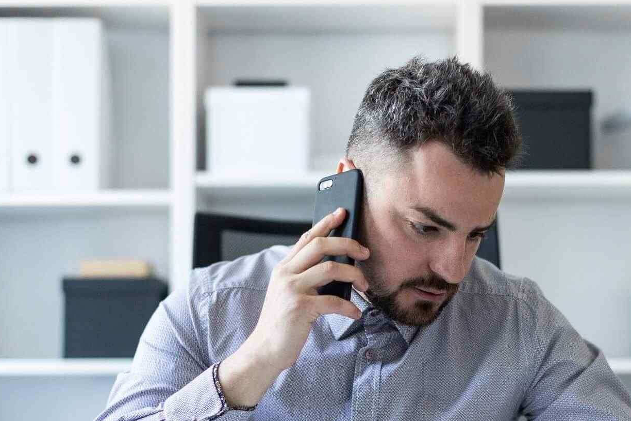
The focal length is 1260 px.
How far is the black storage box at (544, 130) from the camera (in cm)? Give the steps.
Edge pixels: (508, 95), (593, 95)
True size ≈ 18.6 cm
Apparent size = 593 - 508 = 85 px
Distance = focal length × true size / apparent size = 1260 × 18.6 / 85 = 275.7 cm
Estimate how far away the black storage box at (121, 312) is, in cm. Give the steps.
Edge pixels: (62, 293), (168, 293)
True size ≈ 22.9 cm
Apparent size = 168 - 62 = 106 px
Distance = focal length × true size / apparent size = 1260 × 22.9 / 106 = 272.2 cm
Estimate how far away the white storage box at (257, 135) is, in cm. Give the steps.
Edge pixels: (205, 130), (311, 130)
True size ≈ 22.8 cm
Apparent size = 311 - 205 = 106 px
Distance = focal length × true size / apparent size = 1260 × 22.8 / 106 = 271.0 cm
